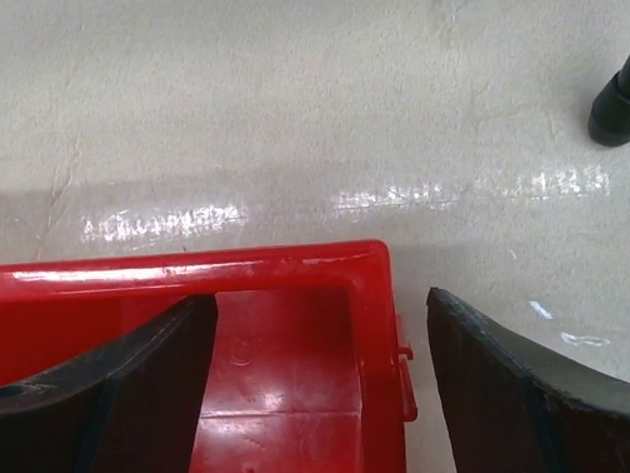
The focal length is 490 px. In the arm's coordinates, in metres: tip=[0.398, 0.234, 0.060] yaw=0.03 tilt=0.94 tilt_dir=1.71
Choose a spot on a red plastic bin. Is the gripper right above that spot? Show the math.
Red plastic bin: pixel (309, 402)
Where the gripper would land: (335, 294)
Offset right in the picture ≈ -0.010 m
Offset up in the picture ≈ -0.043 m
Picture right, in the arm's axes = (cos(yaw), sin(yaw)) = (cos(0.03), sin(0.03)) = (1.000, 0.030)
Picture up, in the arm's axes = (-sin(yaw), cos(yaw)) = (-0.030, 1.000)
Move = offset right * picture right + offset up * picture up = -0.010 * (1.000, 0.030) + (-0.043) * (-0.030, 1.000) = (-0.009, -0.043) m
Target = tip + move = (0.398, 0.234) + (-0.009, -0.043) = (0.389, 0.191) m
Distance to move = sqrt((-0.009)^2 + (-0.043)^2) = 0.044 m
Lined up (within 0.02 m)? 0.044 >= 0.02, so no
